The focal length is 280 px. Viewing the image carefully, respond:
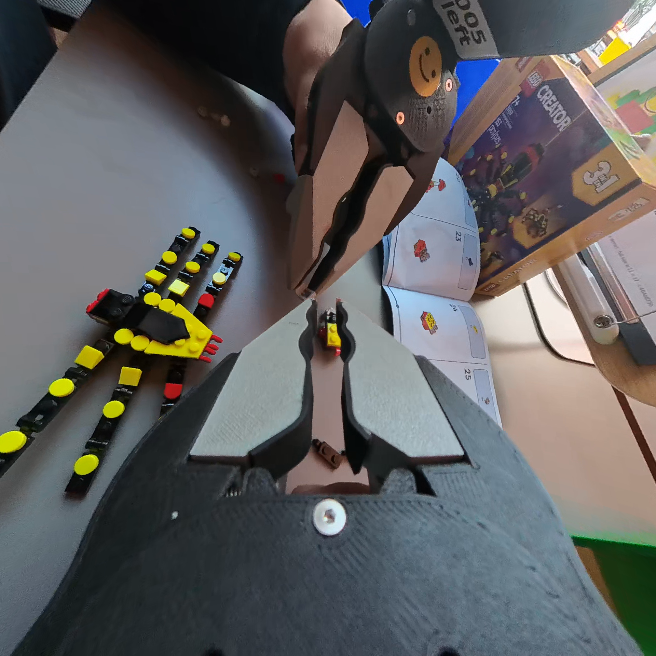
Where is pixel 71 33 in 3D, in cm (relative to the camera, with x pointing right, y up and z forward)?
(-21.0, 24.2, 22.6)

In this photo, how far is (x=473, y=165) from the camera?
0.293 m

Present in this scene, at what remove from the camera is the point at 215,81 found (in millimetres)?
272

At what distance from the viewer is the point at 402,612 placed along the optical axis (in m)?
0.040

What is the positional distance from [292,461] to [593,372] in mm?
406

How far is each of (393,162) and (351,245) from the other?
6.1cm

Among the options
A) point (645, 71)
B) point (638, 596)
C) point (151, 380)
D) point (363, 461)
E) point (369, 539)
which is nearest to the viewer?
point (369, 539)

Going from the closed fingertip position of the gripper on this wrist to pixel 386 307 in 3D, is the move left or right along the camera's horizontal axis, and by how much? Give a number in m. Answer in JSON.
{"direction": "right", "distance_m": 0.052}

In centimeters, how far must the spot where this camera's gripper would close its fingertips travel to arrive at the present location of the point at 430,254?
15.6

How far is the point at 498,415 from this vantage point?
0.782 feet

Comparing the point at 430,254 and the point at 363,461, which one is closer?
the point at 363,461

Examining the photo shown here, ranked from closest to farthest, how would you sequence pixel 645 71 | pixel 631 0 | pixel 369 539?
1. pixel 369 539
2. pixel 631 0
3. pixel 645 71

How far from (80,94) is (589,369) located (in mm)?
553

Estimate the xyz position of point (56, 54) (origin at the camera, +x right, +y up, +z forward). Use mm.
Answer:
(-209, 210, 212)

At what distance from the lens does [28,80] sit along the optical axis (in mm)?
198

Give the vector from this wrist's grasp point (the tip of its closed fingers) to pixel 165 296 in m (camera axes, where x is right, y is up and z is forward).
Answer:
(-0.101, 0.006, 0.018)

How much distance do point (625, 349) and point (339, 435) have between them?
0.251 m

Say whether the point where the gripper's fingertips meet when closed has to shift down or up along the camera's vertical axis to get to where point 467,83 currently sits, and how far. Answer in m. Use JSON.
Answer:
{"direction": "up", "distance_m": 0.273}

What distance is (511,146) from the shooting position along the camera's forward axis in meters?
0.255

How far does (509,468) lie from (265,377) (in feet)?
0.219

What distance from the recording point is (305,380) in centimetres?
8.5

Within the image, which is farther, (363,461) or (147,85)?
(147,85)

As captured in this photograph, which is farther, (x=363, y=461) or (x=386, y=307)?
(x=386, y=307)

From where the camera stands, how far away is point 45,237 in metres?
0.160

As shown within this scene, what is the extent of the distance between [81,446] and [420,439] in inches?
6.14

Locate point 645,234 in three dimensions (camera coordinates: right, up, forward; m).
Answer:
(0.273, 0.080, 0.236)

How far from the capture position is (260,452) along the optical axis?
6.4 centimetres
